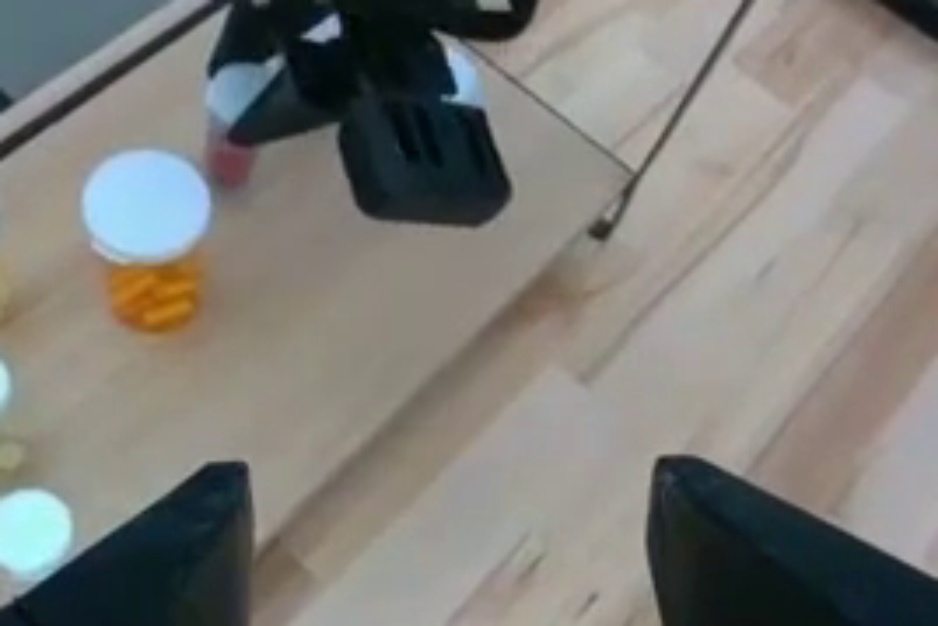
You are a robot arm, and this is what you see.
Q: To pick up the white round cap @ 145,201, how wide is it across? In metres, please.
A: 0.046 metres
